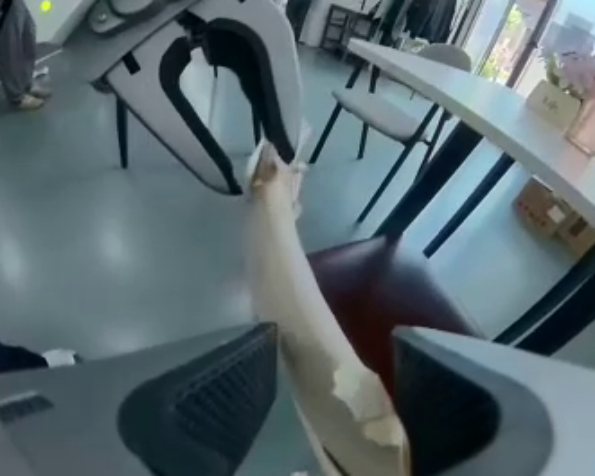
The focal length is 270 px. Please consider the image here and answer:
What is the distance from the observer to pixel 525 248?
138.8cm

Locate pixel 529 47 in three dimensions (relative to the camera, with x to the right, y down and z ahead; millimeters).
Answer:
(2499, -2031, 1836)

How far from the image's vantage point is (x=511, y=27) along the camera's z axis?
1949 millimetres

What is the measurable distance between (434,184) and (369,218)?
80.0cm

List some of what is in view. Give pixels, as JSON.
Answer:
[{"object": "rail", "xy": [301, 299]}]

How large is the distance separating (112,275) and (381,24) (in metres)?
3.835

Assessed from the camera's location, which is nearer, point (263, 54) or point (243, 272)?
point (263, 54)

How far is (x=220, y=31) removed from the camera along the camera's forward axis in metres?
0.138

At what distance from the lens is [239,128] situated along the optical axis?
1581mm

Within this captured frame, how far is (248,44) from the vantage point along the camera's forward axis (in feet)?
0.458

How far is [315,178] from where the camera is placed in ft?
4.611

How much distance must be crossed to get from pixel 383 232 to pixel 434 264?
72.3 centimetres

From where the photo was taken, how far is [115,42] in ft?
0.366

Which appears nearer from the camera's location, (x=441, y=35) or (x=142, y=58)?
(x=142, y=58)

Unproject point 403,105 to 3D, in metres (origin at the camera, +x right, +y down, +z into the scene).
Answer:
(1.146, -1.454, 2.580)

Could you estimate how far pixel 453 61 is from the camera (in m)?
0.954

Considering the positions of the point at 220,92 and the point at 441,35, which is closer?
the point at 220,92

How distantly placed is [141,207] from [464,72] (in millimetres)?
1234
